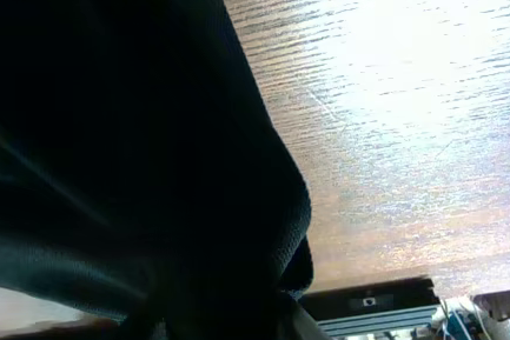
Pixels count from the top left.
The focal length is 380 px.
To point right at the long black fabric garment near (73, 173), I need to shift 5.4 centimetres to the left and 1.2 centimetres up.
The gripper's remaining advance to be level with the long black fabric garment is 5.4 centimetres.
